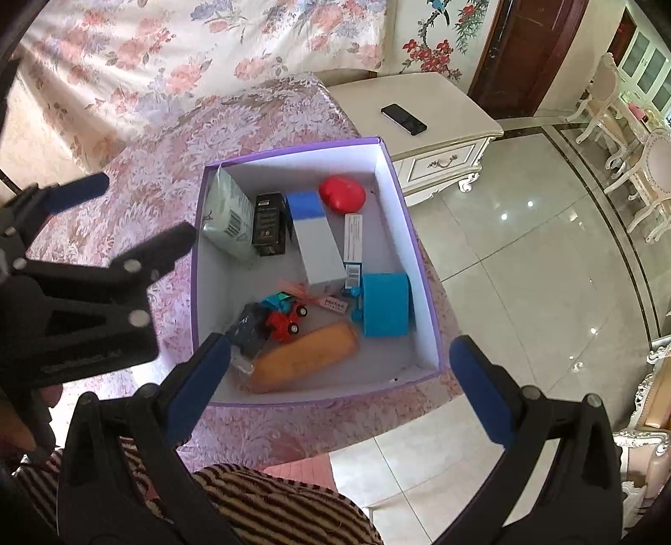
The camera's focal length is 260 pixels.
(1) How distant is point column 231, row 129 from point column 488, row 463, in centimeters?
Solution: 156.7 cm.
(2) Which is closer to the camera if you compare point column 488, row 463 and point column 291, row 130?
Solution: Point column 291, row 130.
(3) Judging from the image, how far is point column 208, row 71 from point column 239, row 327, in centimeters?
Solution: 81.4 cm.
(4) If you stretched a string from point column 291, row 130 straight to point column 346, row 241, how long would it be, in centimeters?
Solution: 26.8 cm.
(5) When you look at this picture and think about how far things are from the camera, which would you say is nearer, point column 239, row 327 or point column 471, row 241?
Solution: Point column 239, row 327.
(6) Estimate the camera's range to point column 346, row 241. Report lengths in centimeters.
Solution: 34.7 cm.
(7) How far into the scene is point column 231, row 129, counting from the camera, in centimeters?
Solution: 45.8 cm.
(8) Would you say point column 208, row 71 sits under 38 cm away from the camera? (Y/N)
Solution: N.
